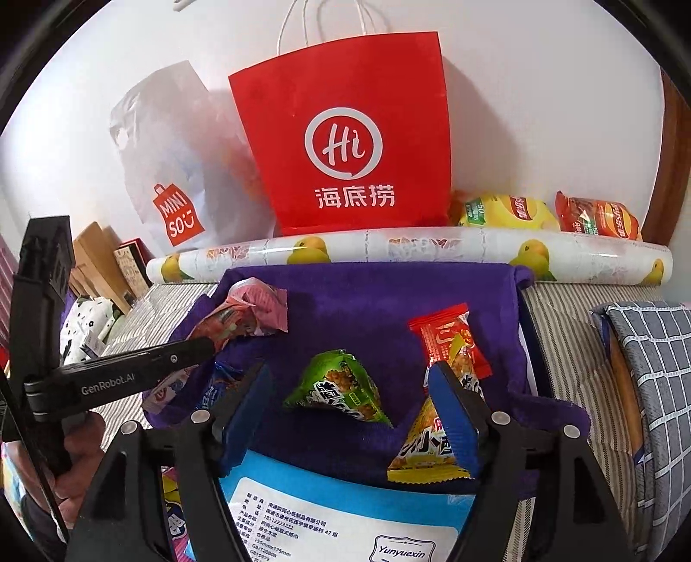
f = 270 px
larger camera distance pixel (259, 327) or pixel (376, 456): pixel (259, 327)
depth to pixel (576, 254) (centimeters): 22
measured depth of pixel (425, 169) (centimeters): 25
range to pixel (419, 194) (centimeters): 27
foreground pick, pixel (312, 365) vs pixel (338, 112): pixel (312, 365)
